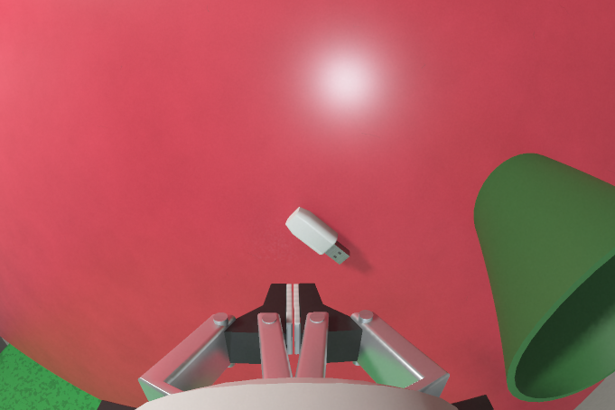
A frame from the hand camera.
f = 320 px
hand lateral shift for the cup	76 mm right.
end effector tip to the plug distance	52 mm.
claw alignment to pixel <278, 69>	7 mm left, then 86 mm up.
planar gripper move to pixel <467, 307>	117 mm right, then 52 mm down.
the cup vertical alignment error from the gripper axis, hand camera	35 mm up.
